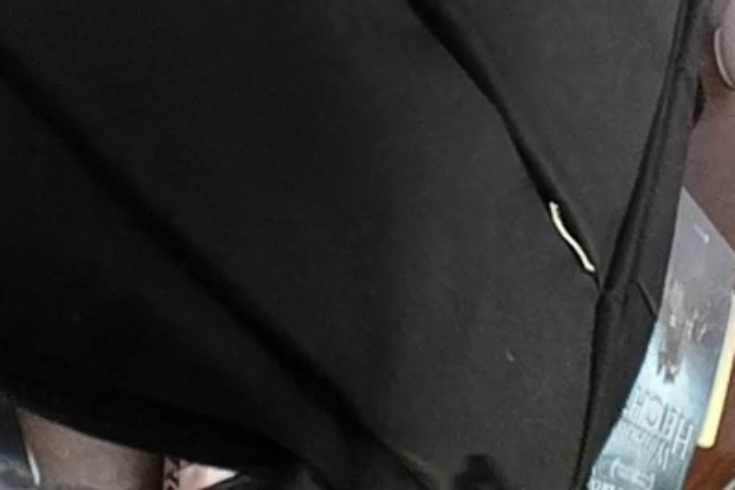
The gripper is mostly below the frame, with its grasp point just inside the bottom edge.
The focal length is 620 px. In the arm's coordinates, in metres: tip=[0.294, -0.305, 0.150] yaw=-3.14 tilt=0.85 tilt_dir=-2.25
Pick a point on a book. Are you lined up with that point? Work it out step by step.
Book: at (635, 483)
Going straight down, the gripper lands at: (270, 428)
Error right in the picture ≈ 0.266 m
Error up in the picture ≈ -0.091 m
Picture right, in the arm's axes = (cos(yaw), sin(yaw)) = (cos(-3.14), sin(-3.14)) = (-1.000, -0.002)
Picture up, in the arm's axes = (-sin(yaw), cos(yaw)) = (0.002, -1.000)
Move = error right · picture right + error up · picture up = 0.266 · (-1.000, -0.002) + (-0.091) · (0.002, -1.000) = (-0.266, 0.090) m
Goal = tip + move = (0.294, -0.305) + (-0.266, 0.090) = (0.028, -0.215) m
Distance to move = √((-0.266)² + 0.090²) = 0.281 m
Lined up (within 0.02 m)? 0.281 ≥ 0.02, so no
